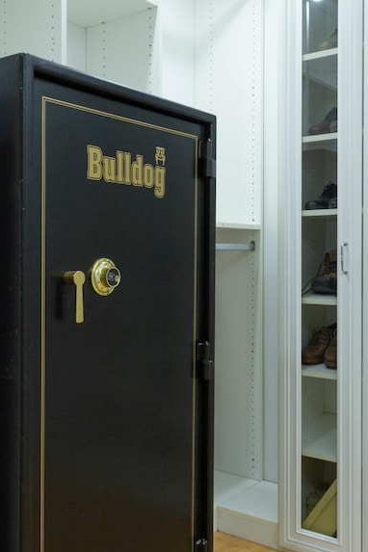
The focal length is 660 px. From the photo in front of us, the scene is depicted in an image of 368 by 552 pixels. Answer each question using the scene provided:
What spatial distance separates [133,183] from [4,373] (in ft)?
2.06

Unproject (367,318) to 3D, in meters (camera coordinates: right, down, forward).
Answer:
(0.64, 0.15, 2.28)

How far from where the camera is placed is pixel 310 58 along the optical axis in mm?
2439

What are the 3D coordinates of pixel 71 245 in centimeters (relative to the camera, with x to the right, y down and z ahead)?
(-28, -8, 165)

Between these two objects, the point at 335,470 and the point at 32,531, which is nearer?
the point at 32,531

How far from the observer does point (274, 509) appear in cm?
268

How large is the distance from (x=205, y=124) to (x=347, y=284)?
75 centimetres

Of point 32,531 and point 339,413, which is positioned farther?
point 339,413

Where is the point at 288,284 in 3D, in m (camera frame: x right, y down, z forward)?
(0.39, 0.03, 2.46)

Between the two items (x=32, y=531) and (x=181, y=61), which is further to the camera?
(x=181, y=61)

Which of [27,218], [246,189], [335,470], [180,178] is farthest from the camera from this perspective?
[246,189]

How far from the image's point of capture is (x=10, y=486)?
5.06ft

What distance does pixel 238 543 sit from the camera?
260cm

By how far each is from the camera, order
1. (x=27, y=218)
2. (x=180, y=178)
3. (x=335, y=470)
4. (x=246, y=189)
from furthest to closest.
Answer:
(x=246, y=189) > (x=335, y=470) > (x=180, y=178) > (x=27, y=218)

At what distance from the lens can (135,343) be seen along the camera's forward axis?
184cm

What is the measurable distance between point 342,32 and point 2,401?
5.58 ft

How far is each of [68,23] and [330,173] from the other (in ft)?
3.64

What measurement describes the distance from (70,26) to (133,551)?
1.84 meters

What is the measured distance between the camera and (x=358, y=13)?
2.30m

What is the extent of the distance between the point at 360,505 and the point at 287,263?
91 centimetres

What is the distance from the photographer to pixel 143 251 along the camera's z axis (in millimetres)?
1860

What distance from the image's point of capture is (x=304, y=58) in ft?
8.03

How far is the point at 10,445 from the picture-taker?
1.54 metres
